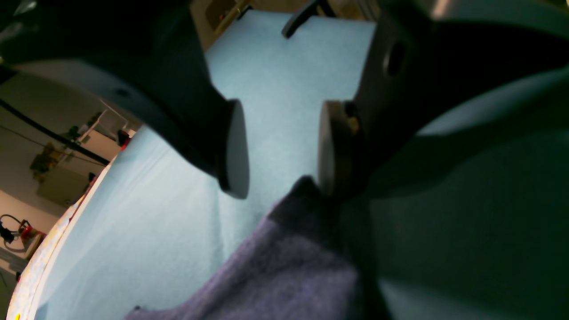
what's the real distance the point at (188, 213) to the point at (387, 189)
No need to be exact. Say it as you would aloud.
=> Seventeen centimetres.
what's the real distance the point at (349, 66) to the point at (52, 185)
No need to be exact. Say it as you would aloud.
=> Four hundred fifty-six centimetres.
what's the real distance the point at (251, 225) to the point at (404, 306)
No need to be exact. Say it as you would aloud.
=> Nine centimetres.
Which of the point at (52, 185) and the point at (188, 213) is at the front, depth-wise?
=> The point at (188, 213).
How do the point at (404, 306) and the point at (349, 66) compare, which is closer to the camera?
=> The point at (404, 306).
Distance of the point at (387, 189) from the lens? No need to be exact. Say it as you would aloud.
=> Ten centimetres.
